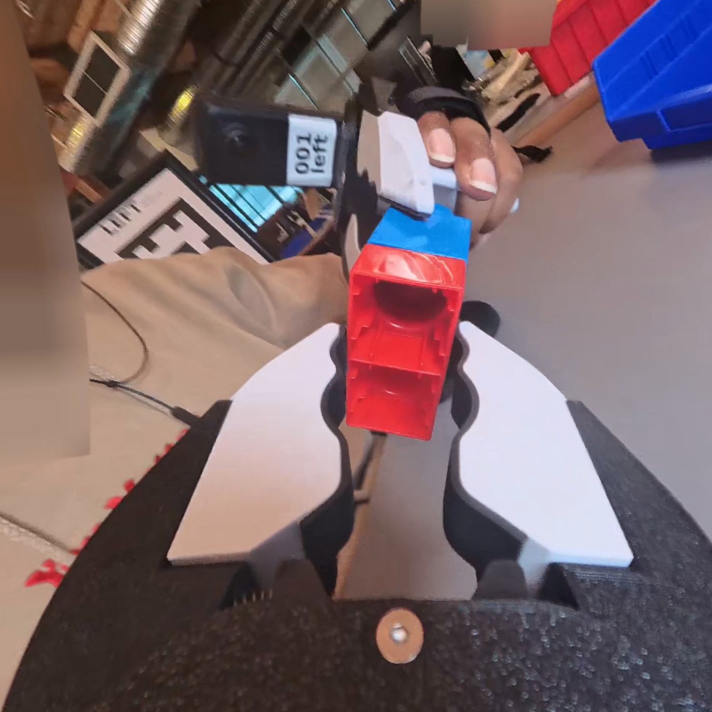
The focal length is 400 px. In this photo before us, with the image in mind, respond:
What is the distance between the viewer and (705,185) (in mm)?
276

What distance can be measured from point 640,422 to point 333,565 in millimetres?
220

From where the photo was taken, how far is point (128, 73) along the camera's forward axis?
3.734 meters

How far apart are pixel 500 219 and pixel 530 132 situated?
0.539 meters

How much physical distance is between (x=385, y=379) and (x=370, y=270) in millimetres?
38

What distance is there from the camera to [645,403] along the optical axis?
19.6cm

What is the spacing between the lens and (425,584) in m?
0.223

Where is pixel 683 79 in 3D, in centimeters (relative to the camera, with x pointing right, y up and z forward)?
(31.7, 26.7, 35.0)

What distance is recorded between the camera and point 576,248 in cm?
34.6

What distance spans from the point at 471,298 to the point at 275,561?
0.399m

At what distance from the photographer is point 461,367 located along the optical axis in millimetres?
101

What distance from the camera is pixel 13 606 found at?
0.212 meters

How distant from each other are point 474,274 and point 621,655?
17.91 inches

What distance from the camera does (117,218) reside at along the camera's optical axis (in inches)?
28.40

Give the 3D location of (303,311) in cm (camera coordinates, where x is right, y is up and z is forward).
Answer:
(-5.3, 5.0, 45.3)

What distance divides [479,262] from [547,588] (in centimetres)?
46.1

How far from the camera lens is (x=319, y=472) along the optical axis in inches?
3.04

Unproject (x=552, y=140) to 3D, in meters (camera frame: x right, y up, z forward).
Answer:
(0.316, 0.343, 0.601)
